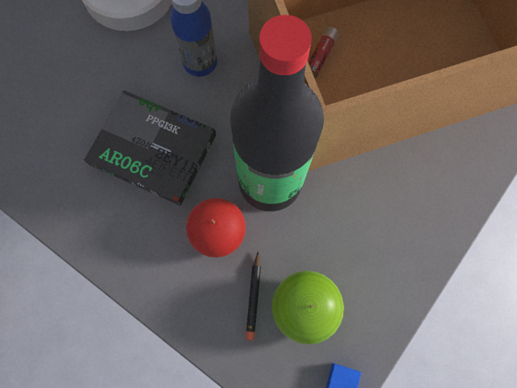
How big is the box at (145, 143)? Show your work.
True span ≈ 12.4 cm
Edges: (104, 125), (199, 168)
Span in pixels = sqrt((199 - 104)^2 + (168 - 125)^2) = 104 px
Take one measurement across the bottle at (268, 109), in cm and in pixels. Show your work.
True span ≈ 7.3 cm
Edges: (235, 98), (322, 129)
Span in pixels = sqrt((322 - 235)^2 + (129 - 98)^2) = 92 px
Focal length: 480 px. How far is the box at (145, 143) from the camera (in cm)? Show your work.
Depth = focal length * true span / span in pixels = 480 * 12.4 / 104 = 57.2 cm
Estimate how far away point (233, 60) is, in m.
0.608
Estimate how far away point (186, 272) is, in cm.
54.2
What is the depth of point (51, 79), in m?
0.600
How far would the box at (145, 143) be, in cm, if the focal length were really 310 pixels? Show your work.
Depth = focal length * true span / span in pixels = 310 * 12.4 / 104 = 37.0 cm
